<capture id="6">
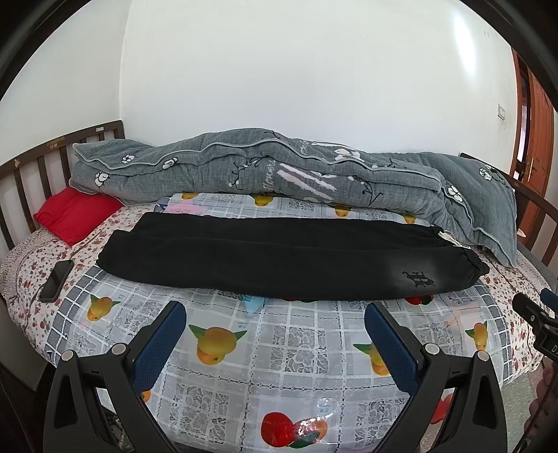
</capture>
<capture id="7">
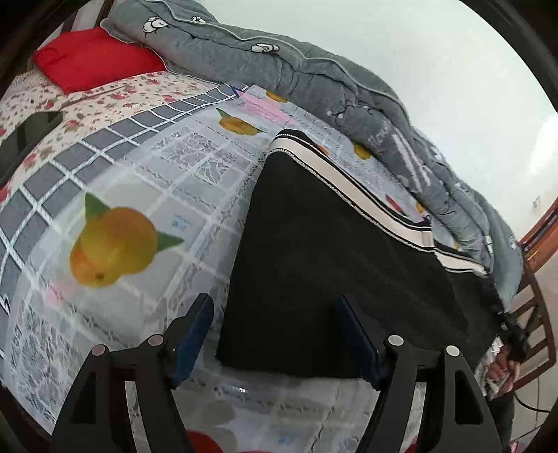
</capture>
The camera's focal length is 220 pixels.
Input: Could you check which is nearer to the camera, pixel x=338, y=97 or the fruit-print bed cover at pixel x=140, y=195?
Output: It's the fruit-print bed cover at pixel x=140, y=195.
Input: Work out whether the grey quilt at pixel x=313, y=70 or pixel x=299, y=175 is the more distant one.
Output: The grey quilt at pixel x=313, y=70 is deeper.
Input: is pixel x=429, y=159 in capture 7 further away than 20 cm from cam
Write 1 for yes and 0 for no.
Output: 1
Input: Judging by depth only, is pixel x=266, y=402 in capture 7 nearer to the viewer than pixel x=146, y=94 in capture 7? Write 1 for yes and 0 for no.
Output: 1
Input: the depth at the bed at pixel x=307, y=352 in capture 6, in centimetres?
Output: About 27.2 cm.
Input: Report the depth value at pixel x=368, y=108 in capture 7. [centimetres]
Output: Around 44.5 cm.
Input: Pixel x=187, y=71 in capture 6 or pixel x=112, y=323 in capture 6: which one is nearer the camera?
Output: Pixel x=112, y=323 in capture 6, it seems.
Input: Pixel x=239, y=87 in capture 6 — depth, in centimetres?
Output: 74.0 cm.
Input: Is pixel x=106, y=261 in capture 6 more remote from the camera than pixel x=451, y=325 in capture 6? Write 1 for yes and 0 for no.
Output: 1
